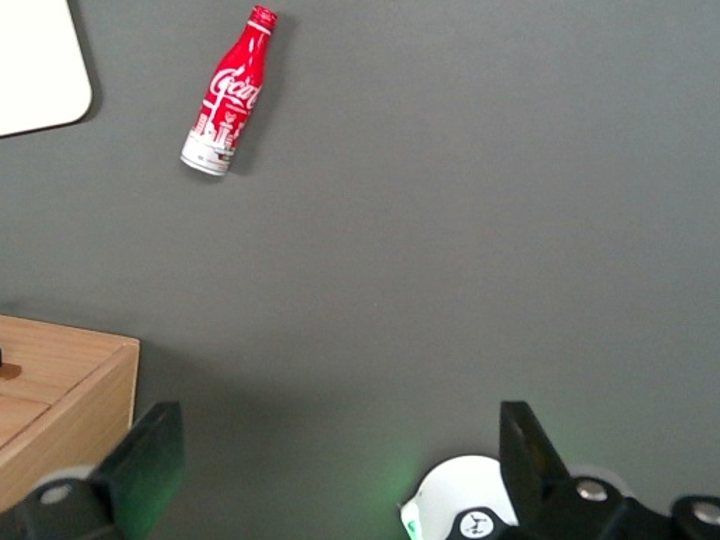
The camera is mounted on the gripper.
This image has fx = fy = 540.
> How much length does the bottle at pixel (237, 82) have, in m? Roughly is fine. Format: JSON
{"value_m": 0.19}
> How much distance separates the camera from the bottle at pixel (237, 82), in m? Roughly is fine. Format: JSON
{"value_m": 0.58}
> Determine the physical width of the bottle at pixel (237, 82). (Unit: m) Roughly is fine. Format: JSON
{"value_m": 0.05}
